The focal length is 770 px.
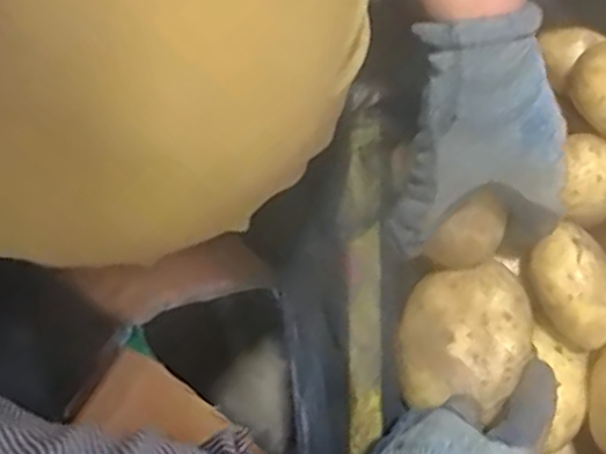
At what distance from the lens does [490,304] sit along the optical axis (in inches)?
16.96

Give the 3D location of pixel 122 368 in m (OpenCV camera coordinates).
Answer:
(-0.064, 0.052, 0.308)

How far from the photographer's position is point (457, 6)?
12.23 inches

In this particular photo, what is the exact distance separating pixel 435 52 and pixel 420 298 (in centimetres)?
16.6

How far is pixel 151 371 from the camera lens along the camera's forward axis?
1.027ft

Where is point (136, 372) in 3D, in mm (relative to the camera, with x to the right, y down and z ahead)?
(-59, 53, 310)

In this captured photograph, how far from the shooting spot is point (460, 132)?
334 millimetres

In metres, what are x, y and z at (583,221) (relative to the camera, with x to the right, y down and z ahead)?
(0.172, -0.003, 0.451)

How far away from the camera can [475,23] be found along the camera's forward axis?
30.9cm

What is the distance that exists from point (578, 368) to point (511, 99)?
0.719 ft

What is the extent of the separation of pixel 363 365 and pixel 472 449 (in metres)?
0.080

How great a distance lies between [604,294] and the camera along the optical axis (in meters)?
0.427

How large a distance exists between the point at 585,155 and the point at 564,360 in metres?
0.129

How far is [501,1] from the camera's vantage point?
0.308m

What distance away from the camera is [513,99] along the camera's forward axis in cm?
32.2

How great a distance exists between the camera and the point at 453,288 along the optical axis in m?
0.440
